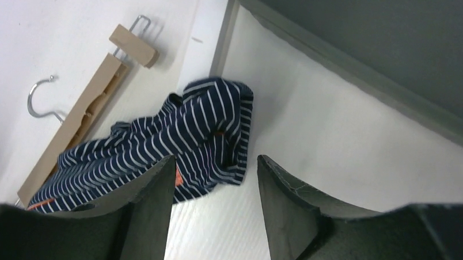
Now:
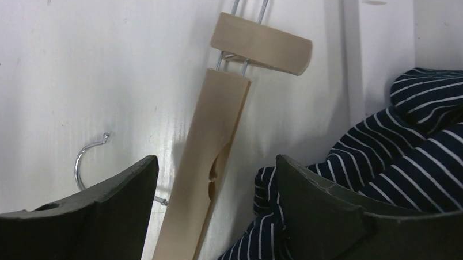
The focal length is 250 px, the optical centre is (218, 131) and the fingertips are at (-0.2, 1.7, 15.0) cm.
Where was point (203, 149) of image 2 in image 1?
[87, 95]
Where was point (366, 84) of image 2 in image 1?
[179, 84]
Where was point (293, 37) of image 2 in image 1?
[147, 45]
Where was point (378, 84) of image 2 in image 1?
[184, 85]
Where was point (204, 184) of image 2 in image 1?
[81, 114]
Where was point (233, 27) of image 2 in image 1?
[122, 33]
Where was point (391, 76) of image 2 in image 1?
[192, 81]
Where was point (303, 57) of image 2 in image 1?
[147, 56]
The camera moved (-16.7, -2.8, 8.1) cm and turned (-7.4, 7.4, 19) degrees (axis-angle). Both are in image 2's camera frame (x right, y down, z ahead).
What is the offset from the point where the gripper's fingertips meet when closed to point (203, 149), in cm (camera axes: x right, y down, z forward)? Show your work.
Same point in image 1: (87, 95)
Lens distortion: small
Corrected for the turn = (87, 95) rotated by (7.4, -7.4, -19) degrees = (30, 113)
Disparity in x = 30 - 203 = -173 px
Pixels from centre = 30 - 218 = -188 px
Depth = (focal length × move right - pixels from centre × move ahead) / disparity = (250 × (-16.7) - (-188) × 8.1) / (-173) = (-4175 - (-1522.8)) / (-173) = -2652.2 / (-173) = 15.3 cm
Right of the camera = (x - centre x) × depth / focal length = (203 - 218) × 15.3 / 250 = -0.9 cm
Down from the camera = (y - centre y) × depth / focal length = (149 - 131) × 15.3 / 250 = 1.1 cm
From the fingertips = (right, down, depth) - fingertips = (-0.9, 1.1, 15.3) - (-0.2, 1.7, 15.0) = (-0.7, -0.6, 0.3) cm
Between the fingers? maybe
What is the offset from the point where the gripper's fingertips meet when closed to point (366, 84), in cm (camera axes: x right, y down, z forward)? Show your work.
Same point in image 1: (179, 84)
Lens distortion: small
Corrected for the turn = (179, 84) rotated by (7.4, -7.4, -19) degrees = (124, 70)
Disparity in x = 124 - 366 = -242 px
Pixels from centre = 124 - 218 = -94 px
Depth = (focal length × move right - pixels from centre × move ahead) / disparity = (250 × (-16.7) - (-94) × 8.1) / (-242) = (-4175 - (-761.4)) / (-242) = -3413.6 / (-242) = 14.1 cm
Right of the camera ≈ 8.5 cm
Down from the camera ≈ -2.7 cm
From the fingertips = (right, down, depth) - fingertips = (8.5, -2.7, 14.1) - (-0.2, 1.7, 15.0) = (8.7, -4.4, -0.9) cm
Between the fingers? no
